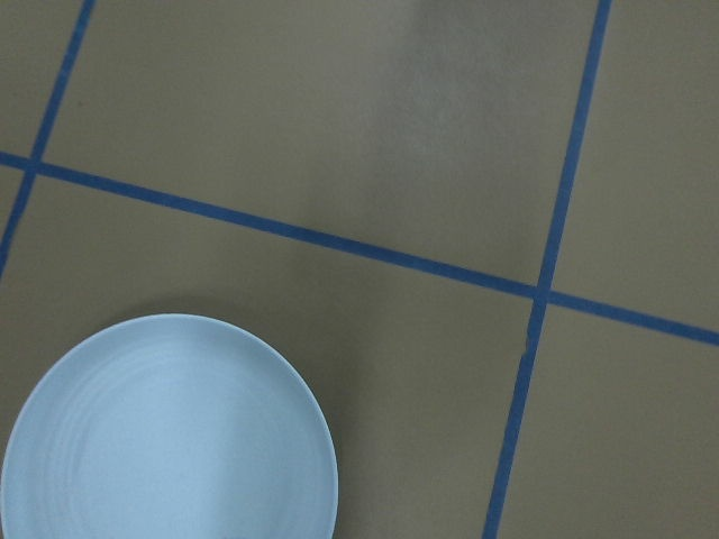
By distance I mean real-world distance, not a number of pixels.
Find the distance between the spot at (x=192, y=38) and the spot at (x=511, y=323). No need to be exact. 33 centimeters
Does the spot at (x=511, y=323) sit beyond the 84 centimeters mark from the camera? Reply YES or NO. NO
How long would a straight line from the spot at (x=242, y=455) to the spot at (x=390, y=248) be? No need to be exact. 19 centimeters
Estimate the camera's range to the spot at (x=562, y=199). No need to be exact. 40 centimeters
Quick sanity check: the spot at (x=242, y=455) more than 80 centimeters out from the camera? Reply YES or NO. NO
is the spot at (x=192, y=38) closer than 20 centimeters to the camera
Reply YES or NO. NO
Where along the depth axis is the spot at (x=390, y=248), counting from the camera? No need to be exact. 39 centimeters
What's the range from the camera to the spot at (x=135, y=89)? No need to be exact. 41 centimeters
